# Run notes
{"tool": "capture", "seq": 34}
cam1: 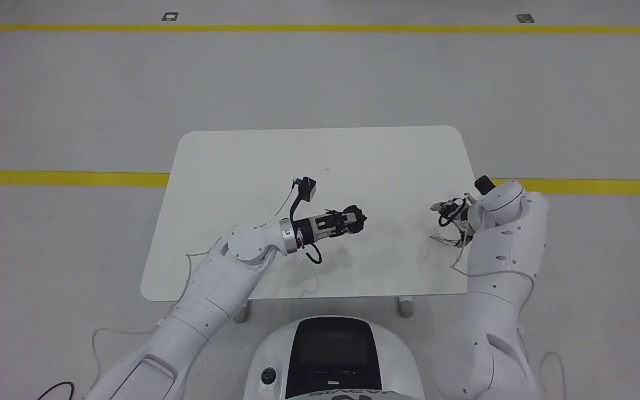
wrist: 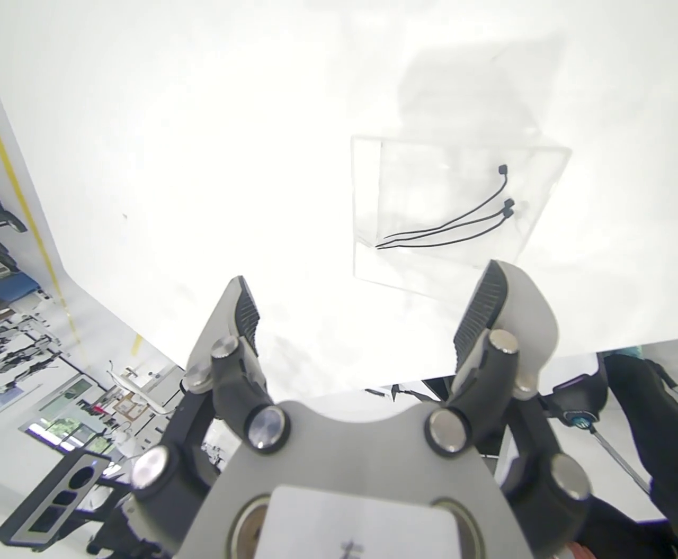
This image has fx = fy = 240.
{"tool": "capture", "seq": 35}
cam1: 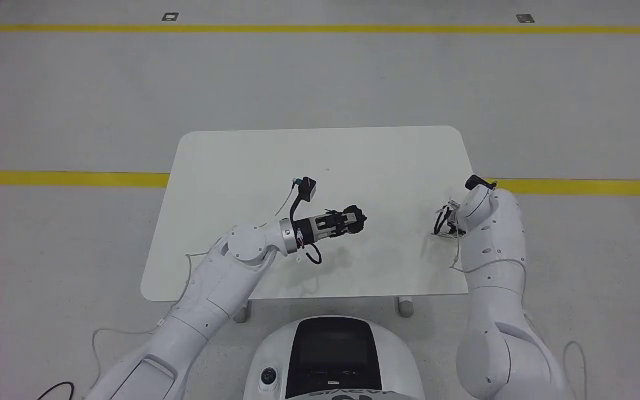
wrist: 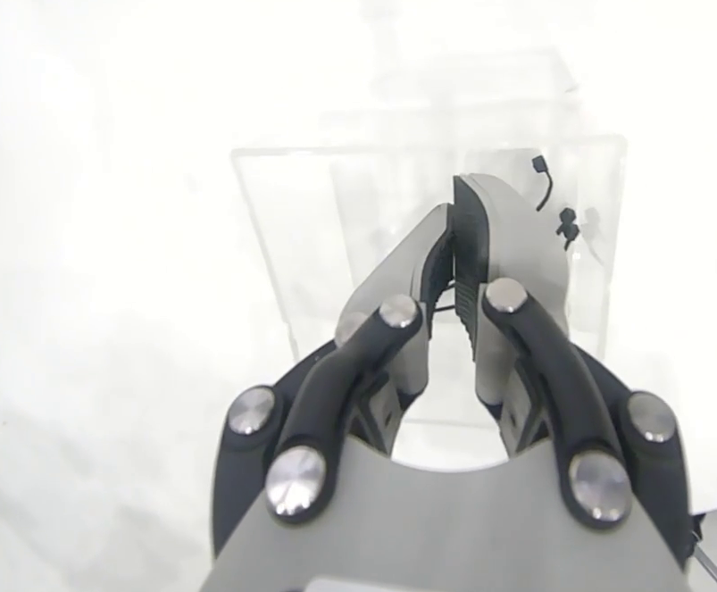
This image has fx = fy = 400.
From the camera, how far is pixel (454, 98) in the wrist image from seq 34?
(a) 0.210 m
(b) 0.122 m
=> (b)
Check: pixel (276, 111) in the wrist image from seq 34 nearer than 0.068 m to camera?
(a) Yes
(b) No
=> (b)
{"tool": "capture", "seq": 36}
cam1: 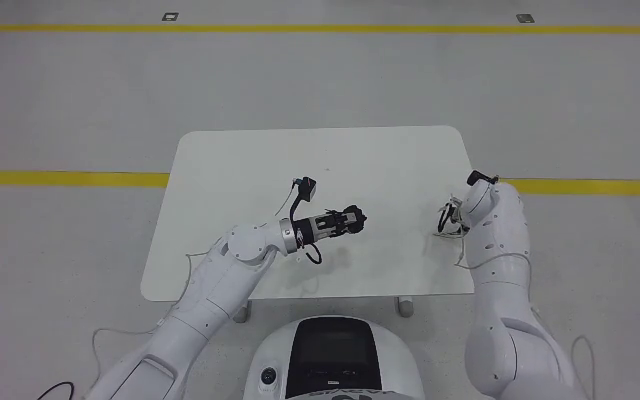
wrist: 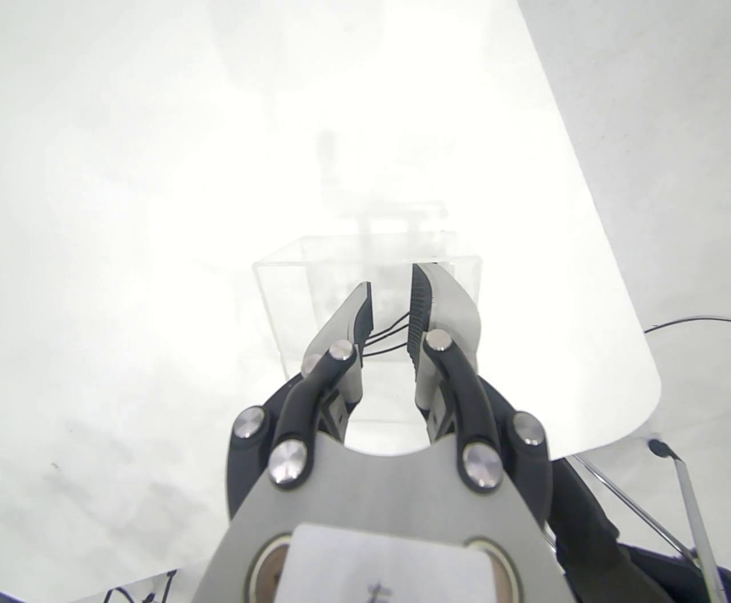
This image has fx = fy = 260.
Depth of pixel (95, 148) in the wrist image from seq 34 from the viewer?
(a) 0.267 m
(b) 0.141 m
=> (a)
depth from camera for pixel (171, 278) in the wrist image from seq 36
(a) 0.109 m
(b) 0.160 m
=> (b)
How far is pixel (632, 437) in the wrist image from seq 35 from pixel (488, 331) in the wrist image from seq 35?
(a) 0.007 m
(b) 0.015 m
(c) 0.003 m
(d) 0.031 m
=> (d)
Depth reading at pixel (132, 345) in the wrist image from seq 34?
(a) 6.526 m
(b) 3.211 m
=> (b)
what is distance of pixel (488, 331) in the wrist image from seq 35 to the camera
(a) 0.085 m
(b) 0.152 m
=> (a)
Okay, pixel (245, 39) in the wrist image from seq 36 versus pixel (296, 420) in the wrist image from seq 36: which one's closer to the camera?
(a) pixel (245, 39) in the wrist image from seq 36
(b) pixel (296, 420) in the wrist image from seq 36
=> (b)
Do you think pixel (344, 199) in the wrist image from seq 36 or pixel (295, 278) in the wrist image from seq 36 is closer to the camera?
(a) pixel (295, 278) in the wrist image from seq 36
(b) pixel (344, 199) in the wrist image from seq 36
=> (b)
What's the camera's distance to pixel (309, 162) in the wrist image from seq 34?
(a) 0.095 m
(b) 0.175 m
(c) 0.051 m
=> (b)
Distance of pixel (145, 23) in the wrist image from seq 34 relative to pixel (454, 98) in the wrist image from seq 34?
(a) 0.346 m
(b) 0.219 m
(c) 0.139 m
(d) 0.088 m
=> (b)
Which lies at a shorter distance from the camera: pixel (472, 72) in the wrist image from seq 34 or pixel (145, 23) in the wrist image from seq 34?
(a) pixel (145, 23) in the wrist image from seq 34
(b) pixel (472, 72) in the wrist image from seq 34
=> (b)
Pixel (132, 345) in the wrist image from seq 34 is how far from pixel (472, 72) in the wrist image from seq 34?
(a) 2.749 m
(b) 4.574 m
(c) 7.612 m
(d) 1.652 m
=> (b)
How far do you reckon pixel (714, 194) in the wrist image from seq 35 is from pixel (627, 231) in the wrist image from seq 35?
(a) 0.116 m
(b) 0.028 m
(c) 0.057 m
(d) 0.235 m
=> (b)
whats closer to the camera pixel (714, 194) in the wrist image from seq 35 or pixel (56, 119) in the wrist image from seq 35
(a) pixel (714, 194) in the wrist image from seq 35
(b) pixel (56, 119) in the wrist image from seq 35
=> (a)
